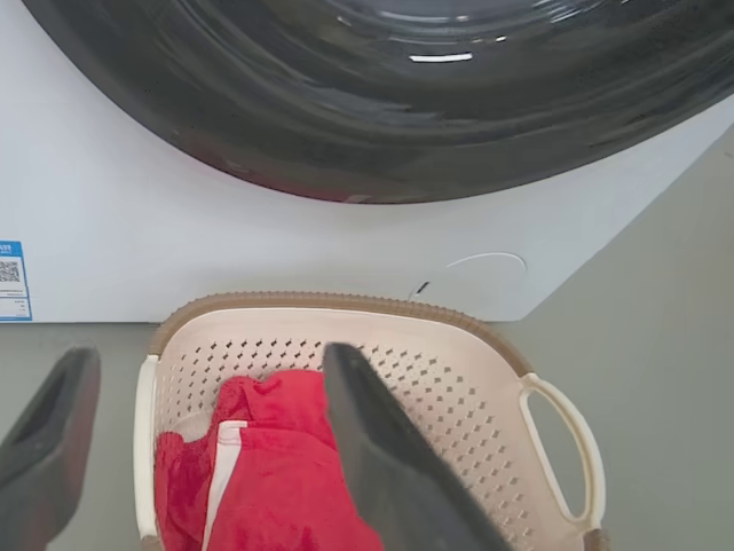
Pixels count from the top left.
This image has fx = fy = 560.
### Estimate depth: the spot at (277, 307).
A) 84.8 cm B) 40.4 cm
B) 40.4 cm

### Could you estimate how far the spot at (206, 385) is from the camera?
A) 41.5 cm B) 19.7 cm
A) 41.5 cm

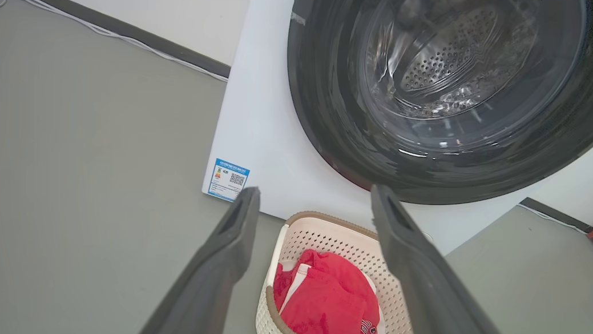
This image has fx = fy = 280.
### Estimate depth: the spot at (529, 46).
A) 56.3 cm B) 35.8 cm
B) 35.8 cm

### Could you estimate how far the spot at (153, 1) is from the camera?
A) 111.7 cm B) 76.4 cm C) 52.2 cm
B) 76.4 cm

